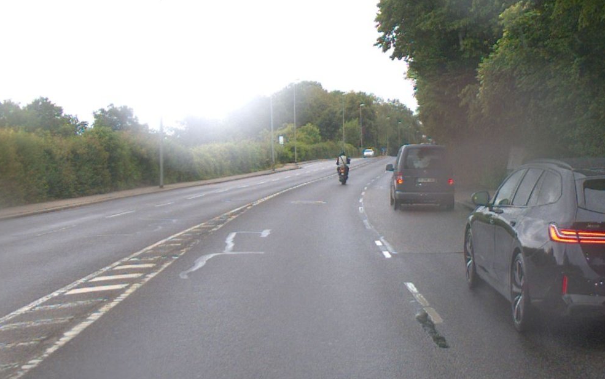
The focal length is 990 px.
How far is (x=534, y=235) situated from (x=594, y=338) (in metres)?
0.85

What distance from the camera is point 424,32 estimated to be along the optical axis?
161ft

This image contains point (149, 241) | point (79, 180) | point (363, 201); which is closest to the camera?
point (149, 241)

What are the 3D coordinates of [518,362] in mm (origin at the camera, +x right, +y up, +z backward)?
(1620, -1235, -7420)

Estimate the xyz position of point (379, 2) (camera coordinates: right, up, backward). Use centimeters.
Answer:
(372, 855, -4722)

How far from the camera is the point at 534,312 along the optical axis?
753 cm

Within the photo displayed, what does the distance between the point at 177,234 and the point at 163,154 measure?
33.1 meters

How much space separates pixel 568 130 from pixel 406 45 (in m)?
22.2

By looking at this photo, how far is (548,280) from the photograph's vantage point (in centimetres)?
754

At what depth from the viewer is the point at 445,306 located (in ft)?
32.5

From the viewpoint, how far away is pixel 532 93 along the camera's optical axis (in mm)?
28632

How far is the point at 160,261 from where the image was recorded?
14200mm

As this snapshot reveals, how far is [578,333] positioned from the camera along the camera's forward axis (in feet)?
24.4

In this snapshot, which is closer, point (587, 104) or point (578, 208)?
point (578, 208)

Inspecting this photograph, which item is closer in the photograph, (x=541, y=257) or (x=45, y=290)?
(x=541, y=257)

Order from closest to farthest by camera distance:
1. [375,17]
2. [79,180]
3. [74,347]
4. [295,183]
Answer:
[74,347] < [79,180] < [295,183] < [375,17]

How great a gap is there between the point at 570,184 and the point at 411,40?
4986cm

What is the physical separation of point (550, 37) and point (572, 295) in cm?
1833

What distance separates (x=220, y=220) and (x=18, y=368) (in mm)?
15296

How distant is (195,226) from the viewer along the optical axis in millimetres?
20335

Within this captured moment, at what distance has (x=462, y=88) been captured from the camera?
47136 mm

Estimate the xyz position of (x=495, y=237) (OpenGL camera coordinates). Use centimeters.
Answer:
(147, -35, -747)

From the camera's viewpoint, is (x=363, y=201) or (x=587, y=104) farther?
(x=363, y=201)
